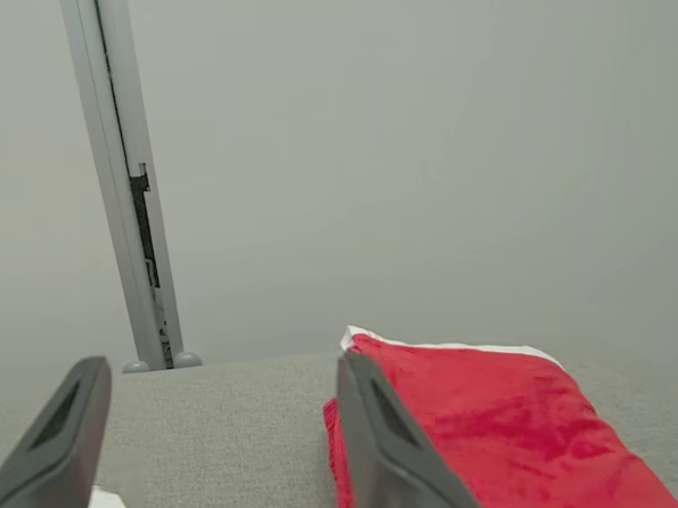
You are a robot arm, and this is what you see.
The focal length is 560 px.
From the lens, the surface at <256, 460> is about 32 centimeters away.
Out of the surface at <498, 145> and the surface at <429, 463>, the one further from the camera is the surface at <498, 145>.
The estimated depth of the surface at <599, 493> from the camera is 26 centimeters.
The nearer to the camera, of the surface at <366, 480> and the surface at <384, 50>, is the surface at <366, 480>.
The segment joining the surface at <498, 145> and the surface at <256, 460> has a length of 55 centimeters.
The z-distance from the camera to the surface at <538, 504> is 26 centimeters.
